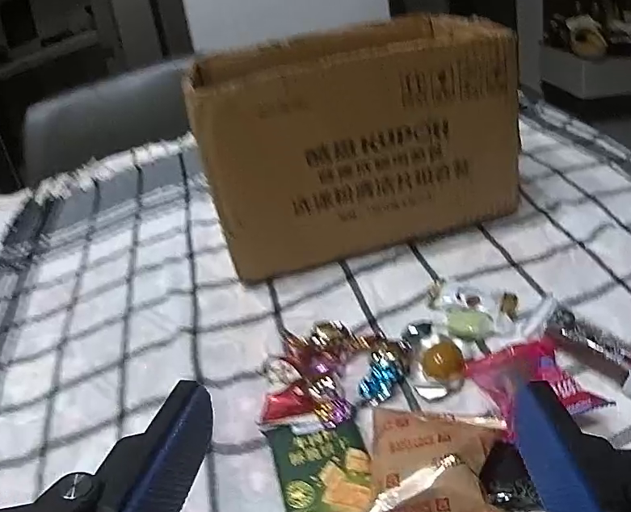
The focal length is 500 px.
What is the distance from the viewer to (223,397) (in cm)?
29.2

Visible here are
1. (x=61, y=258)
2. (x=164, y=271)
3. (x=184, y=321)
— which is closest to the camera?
(x=184, y=321)

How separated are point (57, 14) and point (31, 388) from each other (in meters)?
3.668

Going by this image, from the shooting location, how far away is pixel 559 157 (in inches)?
18.37

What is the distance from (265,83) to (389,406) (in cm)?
20.6

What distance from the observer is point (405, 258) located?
37.3 cm

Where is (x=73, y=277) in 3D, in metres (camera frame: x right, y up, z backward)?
(-0.236, -0.020, -0.443)

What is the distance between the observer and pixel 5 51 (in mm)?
3018

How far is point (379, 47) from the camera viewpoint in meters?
0.431

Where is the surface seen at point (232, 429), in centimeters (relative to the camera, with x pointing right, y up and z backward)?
(-4.9, -9.9, -27.1)

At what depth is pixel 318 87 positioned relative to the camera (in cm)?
30.1

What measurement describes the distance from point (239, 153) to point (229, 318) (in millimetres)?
117

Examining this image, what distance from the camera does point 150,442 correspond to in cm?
9.3

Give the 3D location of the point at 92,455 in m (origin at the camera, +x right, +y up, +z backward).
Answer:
(-0.140, -0.121, -0.267)

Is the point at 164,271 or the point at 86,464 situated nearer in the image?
the point at 86,464

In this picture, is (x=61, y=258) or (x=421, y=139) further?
(x=61, y=258)

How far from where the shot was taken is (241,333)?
338 mm

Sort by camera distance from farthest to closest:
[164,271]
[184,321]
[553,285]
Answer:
[164,271], [184,321], [553,285]

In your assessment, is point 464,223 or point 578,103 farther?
point 578,103

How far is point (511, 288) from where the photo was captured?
1.058 feet

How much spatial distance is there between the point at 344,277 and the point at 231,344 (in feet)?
0.321

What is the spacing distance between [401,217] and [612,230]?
176 mm

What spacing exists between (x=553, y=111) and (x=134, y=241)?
51.9 cm
